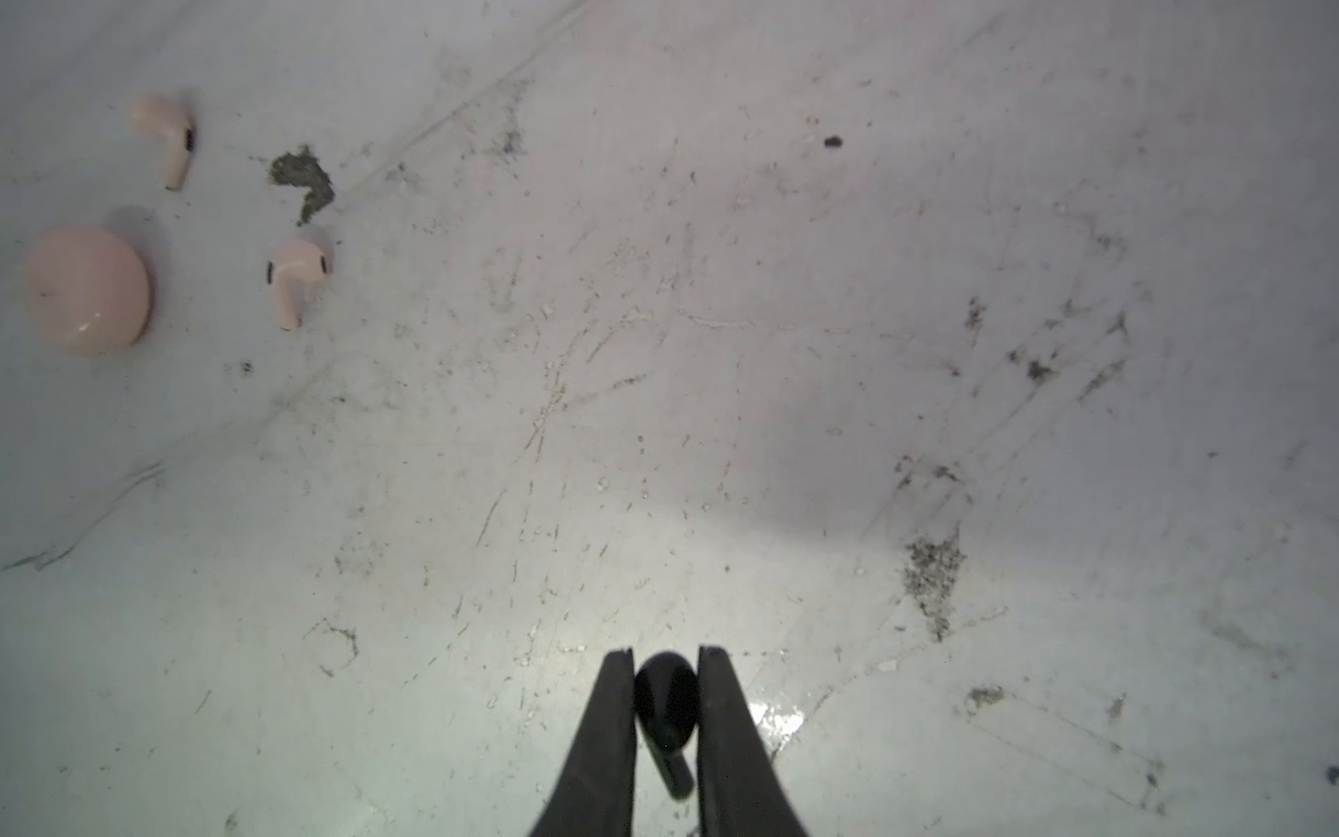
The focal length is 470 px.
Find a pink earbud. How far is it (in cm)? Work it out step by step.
Location: (300, 259)
Edges: (276, 308), (311, 243)
Apparent size = √((311 − 276)² + (308 − 243)²) = 74 px
Real size ≈ 2.6 cm
Distance from the camera = focal length × real size ÷ apparent size = 470 × 2.6 ÷ 74 = 16.5 cm
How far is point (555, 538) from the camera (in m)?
0.161
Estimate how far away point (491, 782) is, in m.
0.168
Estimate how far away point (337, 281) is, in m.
0.179
